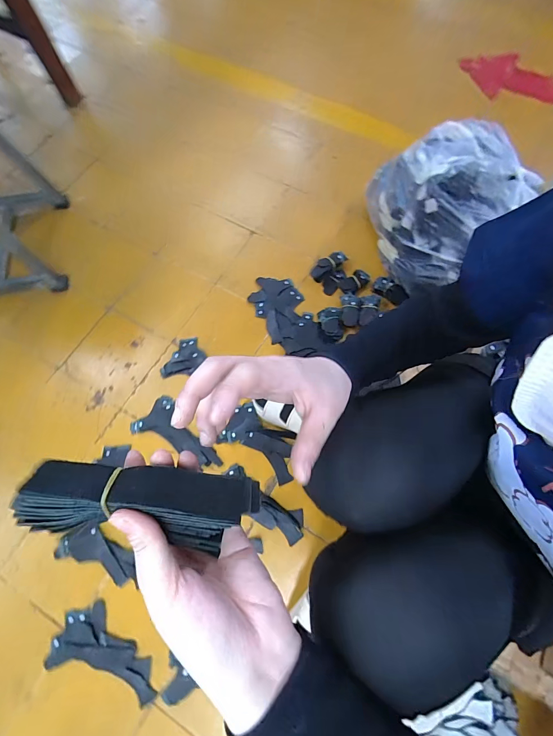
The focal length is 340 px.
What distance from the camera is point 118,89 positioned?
46.95 inches

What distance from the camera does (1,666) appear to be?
60.4cm

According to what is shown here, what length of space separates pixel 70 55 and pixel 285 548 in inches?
70.56

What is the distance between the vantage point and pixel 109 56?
114.5 cm

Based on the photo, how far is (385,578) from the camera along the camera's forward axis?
26.2 cm

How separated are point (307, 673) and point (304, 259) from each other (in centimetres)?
88.4

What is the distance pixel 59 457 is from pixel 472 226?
101.0 cm

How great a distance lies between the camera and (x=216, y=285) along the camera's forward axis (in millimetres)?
909

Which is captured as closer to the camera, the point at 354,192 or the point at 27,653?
the point at 27,653

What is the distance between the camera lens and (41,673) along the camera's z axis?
60.2cm

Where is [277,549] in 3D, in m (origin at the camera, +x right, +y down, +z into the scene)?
(0.002, 0.376, 0.690)

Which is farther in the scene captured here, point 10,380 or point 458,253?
point 10,380

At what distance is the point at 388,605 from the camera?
24.7 cm

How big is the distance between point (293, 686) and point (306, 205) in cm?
109.6

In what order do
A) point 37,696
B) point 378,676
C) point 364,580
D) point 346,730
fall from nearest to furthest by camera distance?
point 346,730 < point 378,676 < point 364,580 < point 37,696

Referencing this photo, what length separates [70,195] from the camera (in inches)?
37.77

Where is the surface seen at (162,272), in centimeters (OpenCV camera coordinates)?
(-31.5, -26.5, 92.9)

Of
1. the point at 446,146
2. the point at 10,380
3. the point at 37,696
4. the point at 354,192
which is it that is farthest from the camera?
the point at 354,192

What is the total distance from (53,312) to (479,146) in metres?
1.08

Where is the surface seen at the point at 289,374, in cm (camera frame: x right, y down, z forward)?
(0.8, 0.4, 22.5)

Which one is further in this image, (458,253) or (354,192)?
(354,192)

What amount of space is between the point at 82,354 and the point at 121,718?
2.393ft

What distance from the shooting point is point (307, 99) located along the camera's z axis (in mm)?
1086
